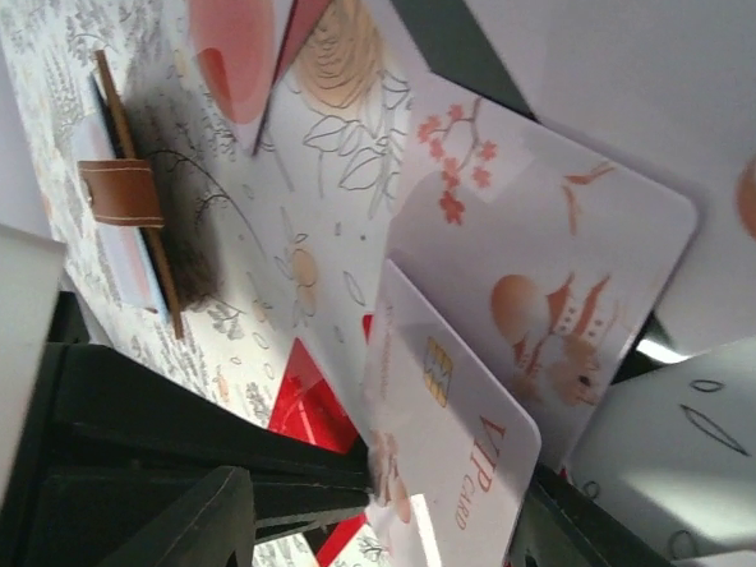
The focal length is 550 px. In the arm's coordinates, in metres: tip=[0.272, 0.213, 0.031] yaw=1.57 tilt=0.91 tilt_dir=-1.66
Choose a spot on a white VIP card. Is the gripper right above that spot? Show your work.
White VIP card: at (538, 236)
Where the gripper would land: (457, 457)
Offset right in the picture: about 0.010 m
Offset up in the picture: about 0.044 m
Picture right, in the arm's axes = (cos(yaw), sin(yaw)) = (cos(1.57), sin(1.57)) = (0.001, 1.000)
Picture up, in the arm's axes = (-sin(yaw), cos(yaw)) = (-1.000, 0.001)
Move = offset right * picture right + offset up * picture up = 0.010 * (0.001, 1.000) + 0.044 * (-1.000, 0.001) = (-0.044, 0.010) m
New position = tip + move = (0.272, 0.213) + (-0.044, 0.010) = (0.228, 0.223) m
Length of the move = sqrt((-0.044)^2 + 0.010^2) = 0.045 m
Lined up (within 0.02 m)? 0.045 >= 0.02, so no
